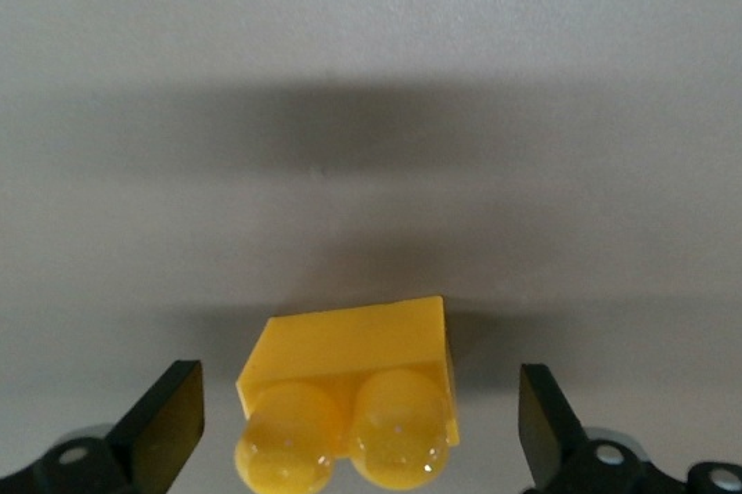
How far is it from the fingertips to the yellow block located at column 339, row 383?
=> About 1.0 centimeters
